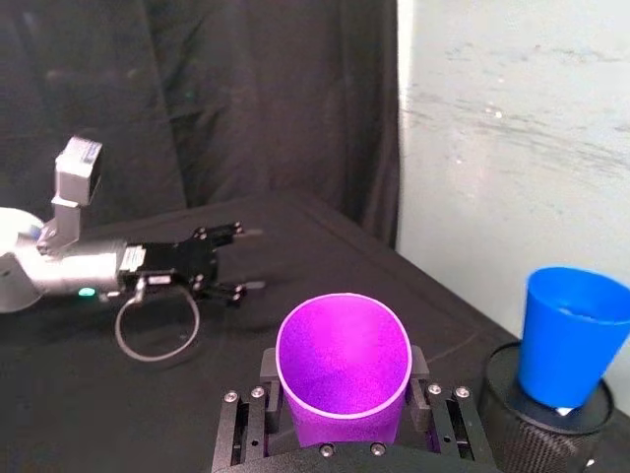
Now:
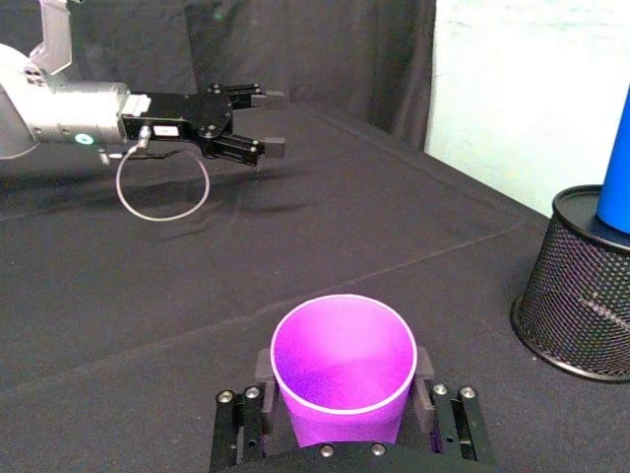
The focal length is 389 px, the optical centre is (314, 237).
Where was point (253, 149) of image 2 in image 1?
[236, 296]
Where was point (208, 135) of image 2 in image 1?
[196, 286]
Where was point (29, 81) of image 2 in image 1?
[41, 253]
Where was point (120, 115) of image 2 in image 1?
[119, 271]
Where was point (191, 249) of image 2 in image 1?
[185, 381]
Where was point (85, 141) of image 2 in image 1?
[87, 294]
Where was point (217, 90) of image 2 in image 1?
[202, 234]
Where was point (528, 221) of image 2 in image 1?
[481, 332]
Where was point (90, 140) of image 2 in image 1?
[91, 292]
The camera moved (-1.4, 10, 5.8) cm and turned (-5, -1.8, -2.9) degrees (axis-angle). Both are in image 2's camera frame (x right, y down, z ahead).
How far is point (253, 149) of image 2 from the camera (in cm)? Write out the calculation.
In image 1: (236, 296)
Lens distortion: small
Without the rotation = (236, 296) rotated by (5, 1.8, 2.9) degrees = (247, 258)
Parallax in y = 258 − 149 = 109 px
Pixels from centre = 258 − 237 = 21 px
Depth = (focal length × move down − pixels from centre × move ahead) ÷ parallax = (389 × 10 − 21 × 5.8) ÷ 109 = (3890 − 121.8) ÷ 109 = 3768.2 ÷ 109 = 34.6 cm
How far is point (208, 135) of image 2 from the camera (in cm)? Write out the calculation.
In image 1: (196, 286)
Lens distortion: small
Without the rotation = (196, 286) rotated by (5, 1.8, 2.9) degrees = (209, 246)
Parallax in y = 246 − 135 = 111 px
Pixels from centre = 246 − 237 = 9 px
Depth = (focal length × move down − pixels from centre × move ahead) ÷ parallax = (389 × 10 − 9 × 5.8) ÷ 111 = (3890 − 52.2) ÷ 111 = 3837.8 ÷ 111 = 34.6 cm
